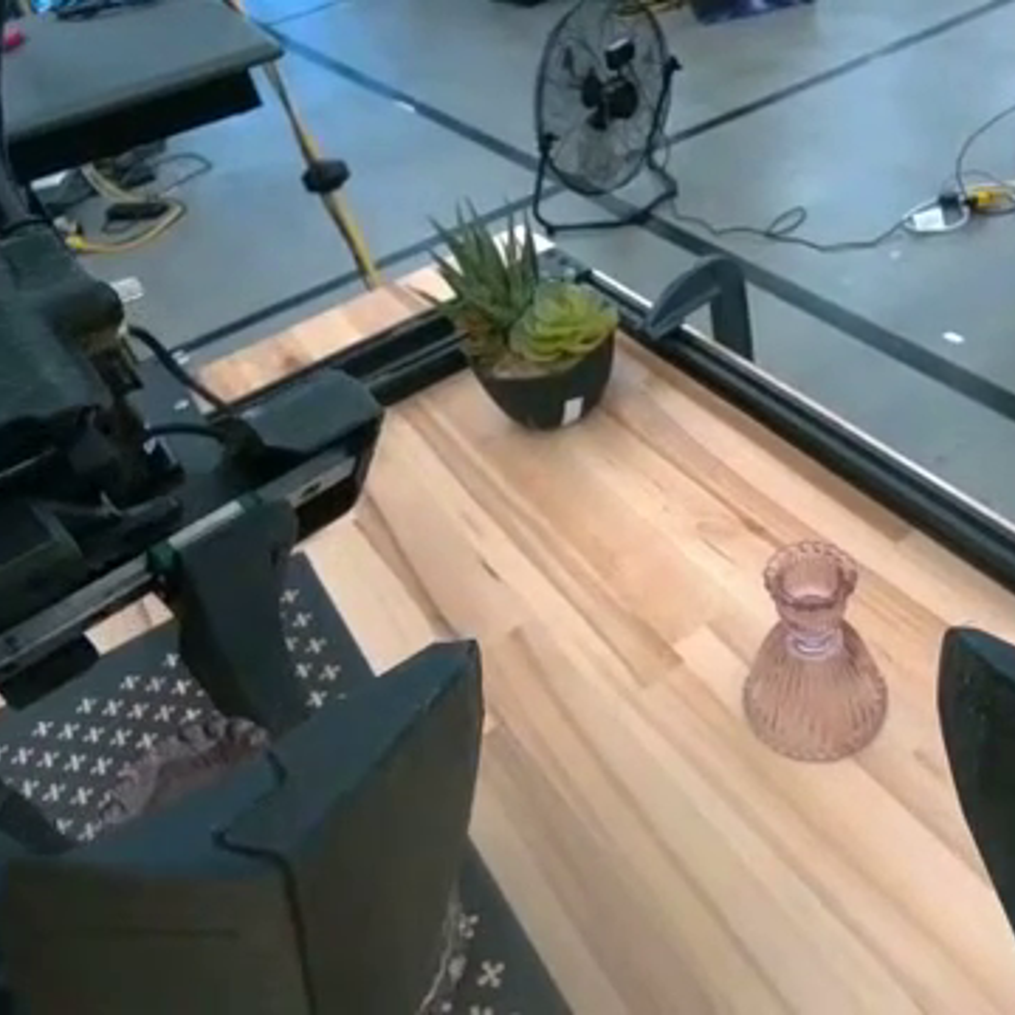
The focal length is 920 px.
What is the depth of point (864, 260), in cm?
243.0
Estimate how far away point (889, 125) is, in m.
3.045
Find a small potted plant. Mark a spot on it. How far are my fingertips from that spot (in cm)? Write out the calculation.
Where the fingertips would meet: pixel (721, 668), depth ≈ 10.9 cm
Small potted plant: pixel (537, 322), depth ≈ 60.6 cm
Forward = object depth - fingertip depth = 60.6 - 10.9 = 49.7 cm
Right of the fingertips ≈ -7.4 cm
Down from the fingertips ≈ -14.4 cm
Distance = √(forward² + right² + down²) = √(49.7² + (-7.4)² + (-14.4)²) = 52.3 cm
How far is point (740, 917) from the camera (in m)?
0.379
